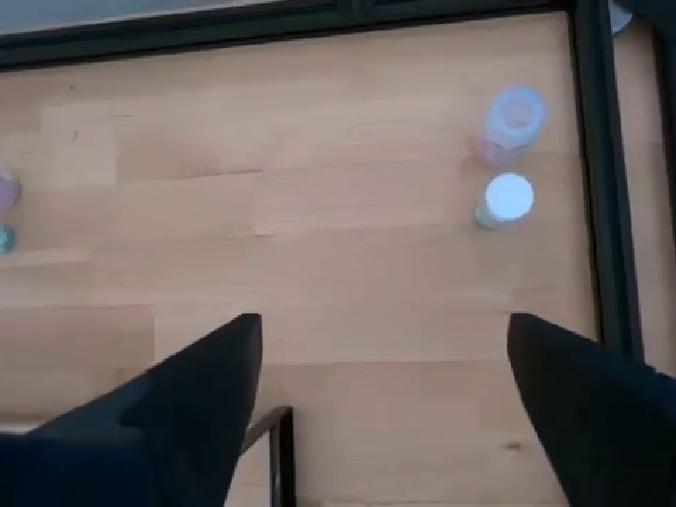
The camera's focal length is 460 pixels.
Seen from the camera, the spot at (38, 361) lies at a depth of 36.2 centimeters.
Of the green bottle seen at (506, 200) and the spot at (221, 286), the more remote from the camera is the spot at (221, 286).
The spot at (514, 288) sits 30.8 centimeters from the camera.
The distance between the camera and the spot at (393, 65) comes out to 33.3 centimeters.
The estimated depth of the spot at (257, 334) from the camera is 9.5 centimeters.
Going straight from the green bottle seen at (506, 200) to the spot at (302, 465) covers 22.7 centimeters.
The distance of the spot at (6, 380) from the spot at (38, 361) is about 3.2 centimeters.
